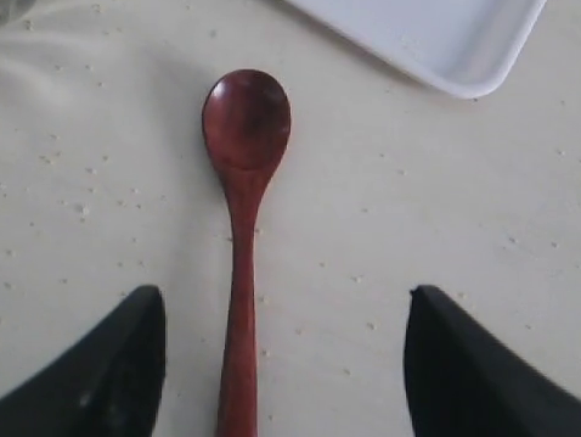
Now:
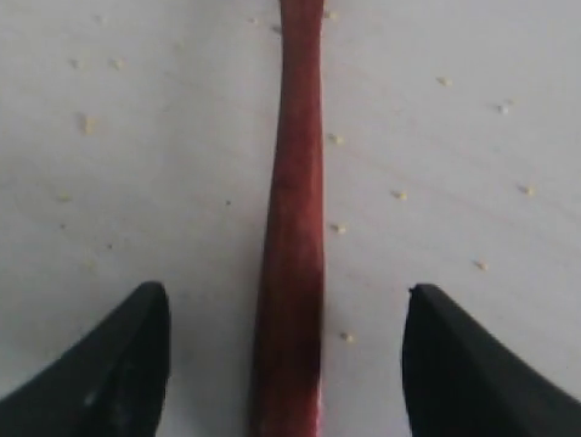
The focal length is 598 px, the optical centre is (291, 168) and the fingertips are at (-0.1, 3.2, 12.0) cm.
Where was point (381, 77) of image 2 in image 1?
[289, 263]
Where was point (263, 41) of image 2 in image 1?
[222, 246]
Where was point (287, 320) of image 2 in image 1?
[236, 404]
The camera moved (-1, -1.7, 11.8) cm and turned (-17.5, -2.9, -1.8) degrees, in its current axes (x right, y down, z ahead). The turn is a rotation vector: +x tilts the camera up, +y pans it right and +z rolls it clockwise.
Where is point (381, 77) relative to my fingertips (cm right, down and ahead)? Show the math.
Same point in image 1: (289, 263)
Lens distortion: small
Without the rotation = (289, 263) rotated by (17.5, 2.9, 1.8) degrees = (319, 79)
Disparity in x = 319 − 381 = -62 px
Pixels from centre = 319 − 291 = 28 px
Depth = (focal length × move right − pixels from centre × move ahead) ÷ disparity = (598 × (-1) − 28 × 11.8) ÷ (-62) = (-598 − 330.4) ÷ (-62) = -928.4 ÷ (-62) = 15.0 cm
Right of the camera = (x − centre x) × depth ÷ focal length = (381 − 291) × 15.0 ÷ 598 = 2.3 cm
Down from the camera = (y − centre y) × depth ÷ focal length = (77 − 168) × 15.0 ÷ 598 = -2.3 cm
From the fingertips = (right, down, depth) − fingertips = (2.3, -2.3, 15.0) − (-0.1, 3.2, 12.0) = (2.4, -5.5, 3.0) cm
Would closing now pinch that exact spot? no
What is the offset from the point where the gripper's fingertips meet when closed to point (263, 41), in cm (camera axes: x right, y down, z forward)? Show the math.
Same point in image 1: (222, 246)
Lens distortion: small, but the parallax is too slight for a reliable depth
Depth ≈ 14.6 cm
Right of the camera = (x − centre x) × depth ÷ focal length = (263 − 291) × 14.6 ÷ 598 = -0.7 cm
Down from the camera = (y − centre y) × depth ÷ focal length = (41 − 168) × 14.6 ÷ 598 = -3.1 cm
From the fingertips = (right, down, depth) − fingertips = (-0.7, -3.1, 14.6) − (-0.1, 3.2, 12.0) = (-0.6, -6.3, 2.6) cm
Would closing now pinch that exact spot? no
